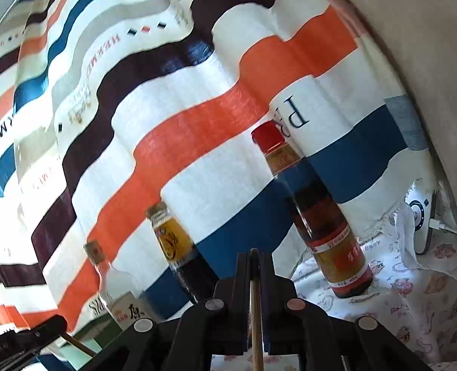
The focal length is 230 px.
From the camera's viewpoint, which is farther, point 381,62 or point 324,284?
point 324,284

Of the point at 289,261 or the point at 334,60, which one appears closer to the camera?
the point at 334,60

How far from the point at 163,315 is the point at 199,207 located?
0.22m

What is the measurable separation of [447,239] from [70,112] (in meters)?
0.62

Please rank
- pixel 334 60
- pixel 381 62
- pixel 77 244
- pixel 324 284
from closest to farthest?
pixel 381 62, pixel 334 60, pixel 324 284, pixel 77 244

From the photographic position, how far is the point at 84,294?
39.0cm

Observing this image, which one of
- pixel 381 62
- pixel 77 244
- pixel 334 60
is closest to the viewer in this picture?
pixel 381 62

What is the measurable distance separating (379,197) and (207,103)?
251 millimetres

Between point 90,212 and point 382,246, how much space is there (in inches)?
18.72

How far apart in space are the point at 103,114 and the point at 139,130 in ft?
0.40

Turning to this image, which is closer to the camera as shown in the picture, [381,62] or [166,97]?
[381,62]

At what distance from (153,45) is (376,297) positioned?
466mm

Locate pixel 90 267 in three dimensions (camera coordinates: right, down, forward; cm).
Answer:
(-29.4, 16.4, 39.9)

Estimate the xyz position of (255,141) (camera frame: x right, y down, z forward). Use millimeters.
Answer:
(34, -58, 295)

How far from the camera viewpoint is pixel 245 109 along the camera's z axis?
0.31 meters

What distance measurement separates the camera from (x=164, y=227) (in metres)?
0.29

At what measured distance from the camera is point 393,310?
0.20m

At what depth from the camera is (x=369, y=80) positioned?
21.1cm

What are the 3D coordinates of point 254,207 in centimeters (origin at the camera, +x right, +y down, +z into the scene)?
(3.1, 2.7, 27.7)

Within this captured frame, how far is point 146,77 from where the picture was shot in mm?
272

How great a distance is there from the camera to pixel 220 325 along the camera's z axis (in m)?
0.07

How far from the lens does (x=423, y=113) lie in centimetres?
17.5

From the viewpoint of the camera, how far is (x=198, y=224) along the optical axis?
263 millimetres
